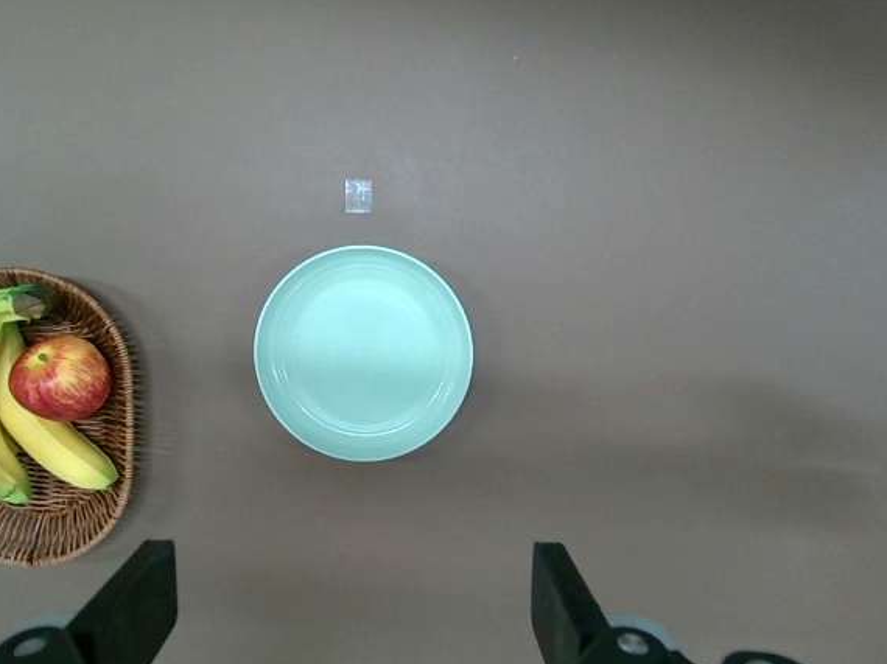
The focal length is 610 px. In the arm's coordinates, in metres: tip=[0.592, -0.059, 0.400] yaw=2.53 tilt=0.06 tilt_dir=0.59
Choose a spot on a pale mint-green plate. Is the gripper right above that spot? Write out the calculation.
Pale mint-green plate: at (363, 339)
Going straight down, the gripper lands at: (392, 333)
Offset right in the picture ≈ -0.028 m
Offset up in the picture ≈ -0.006 m
Picture right, in the arm's axes = (cos(yaw), sin(yaw)) = (cos(2.53), sin(2.53)) = (-0.819, 0.574)
Picture up, in the arm's axes = (-sin(yaw), cos(yaw)) = (-0.574, -0.819)
Move = offset right × picture right + offset up × picture up = -0.028 × (-0.819, 0.574) + (-0.006) × (-0.574, -0.819) = (0.026, -0.011) m
New position = tip + move = (0.592, -0.059) + (0.026, -0.011) = (0.618, -0.070) m
Length of the move = √(0.026² + (-0.011)²) = 0.028 m
Lined up (within 0.02 m)? 0.028 ≥ 0.02, so no
